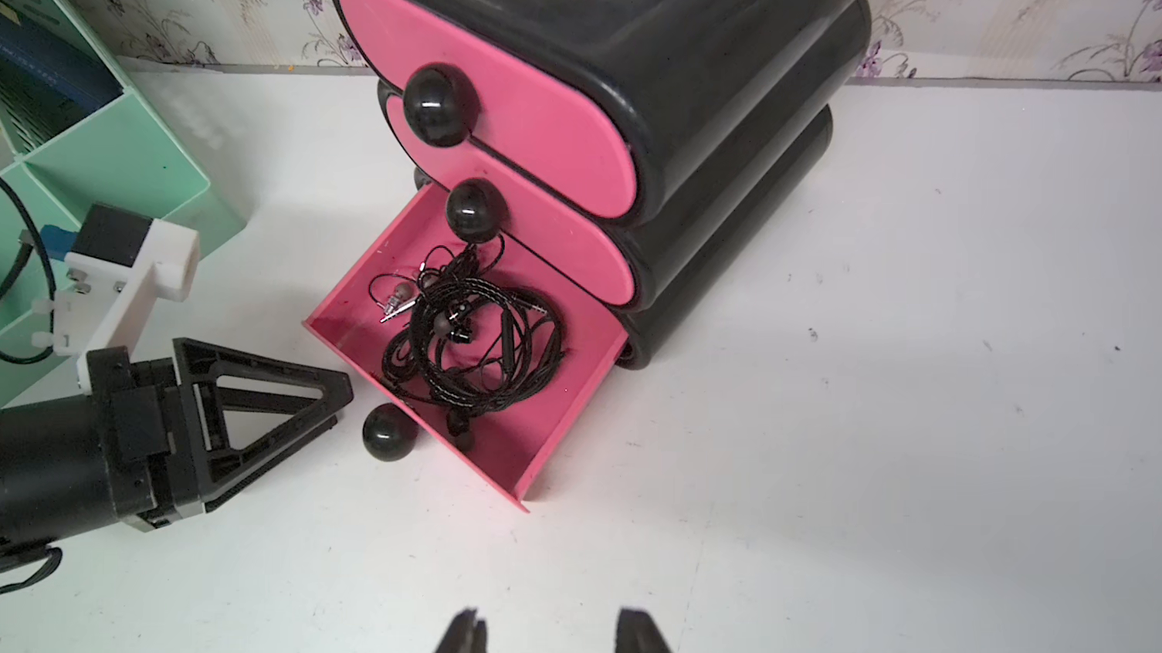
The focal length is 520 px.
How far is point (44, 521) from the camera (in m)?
0.21
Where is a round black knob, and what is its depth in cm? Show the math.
Position in the image: (440, 103)
Edges: (403, 106), (478, 106)
Apparent size = 478 - 403 = 75 px
Actual size: about 2.9 cm
Distance = focal length * actual size / apparent size = 520 * 2.9 / 75 = 20.1 cm
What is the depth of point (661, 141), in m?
0.17
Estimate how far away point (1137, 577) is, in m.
0.24
